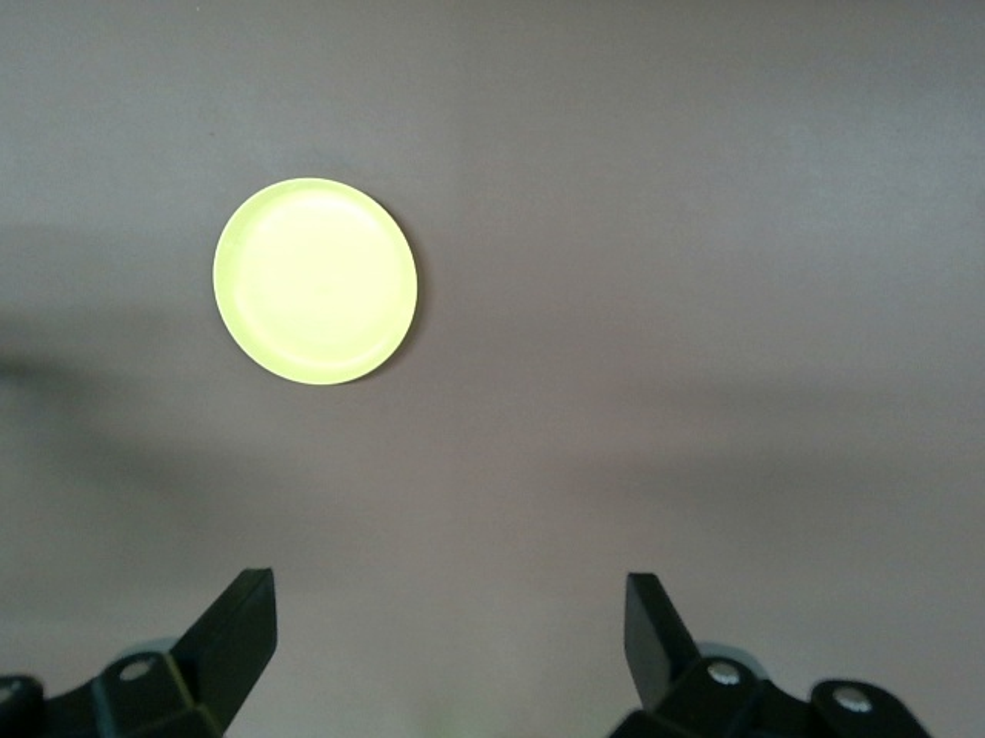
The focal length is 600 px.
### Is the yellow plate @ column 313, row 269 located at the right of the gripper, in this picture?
Nope.

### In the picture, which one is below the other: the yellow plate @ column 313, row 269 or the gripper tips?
The gripper tips.

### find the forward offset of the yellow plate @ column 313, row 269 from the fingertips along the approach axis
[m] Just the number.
0.397

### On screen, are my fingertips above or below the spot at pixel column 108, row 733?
Above.

